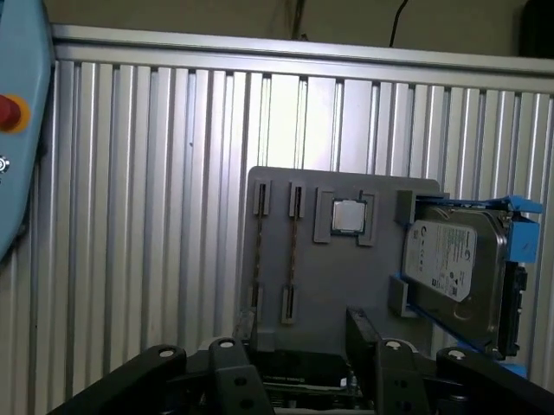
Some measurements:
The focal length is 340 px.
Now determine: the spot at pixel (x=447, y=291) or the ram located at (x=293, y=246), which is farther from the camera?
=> ram located at (x=293, y=246)
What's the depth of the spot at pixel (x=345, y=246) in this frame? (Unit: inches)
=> 14.4
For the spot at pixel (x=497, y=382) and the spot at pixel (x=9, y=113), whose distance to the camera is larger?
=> spot at pixel (x=9, y=113)
